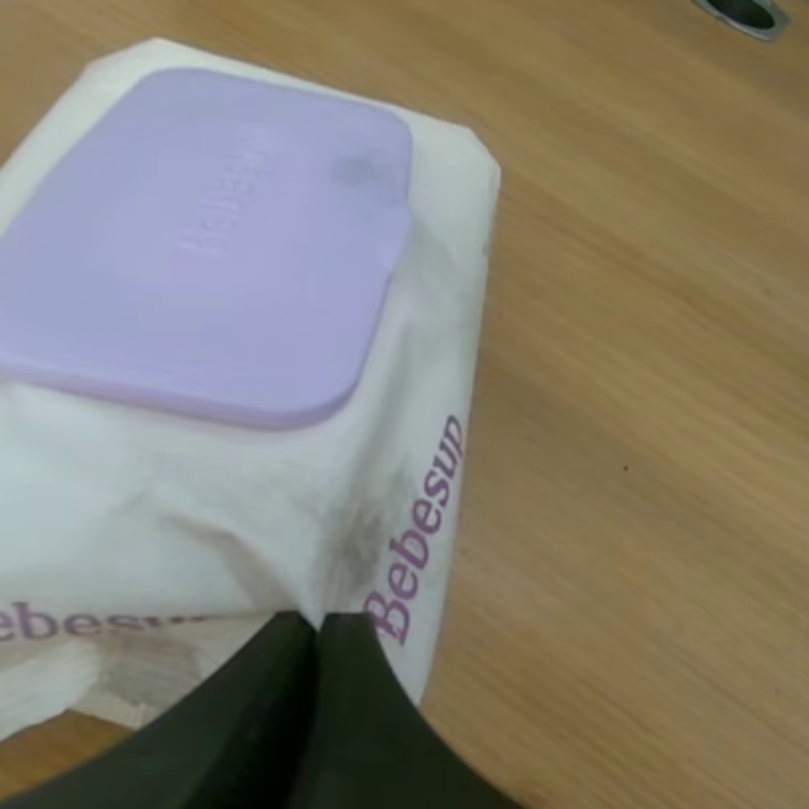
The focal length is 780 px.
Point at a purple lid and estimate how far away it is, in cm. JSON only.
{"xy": [196, 268], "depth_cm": 14.3}
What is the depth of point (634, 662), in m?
0.22
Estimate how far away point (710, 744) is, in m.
0.21
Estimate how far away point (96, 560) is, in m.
0.12
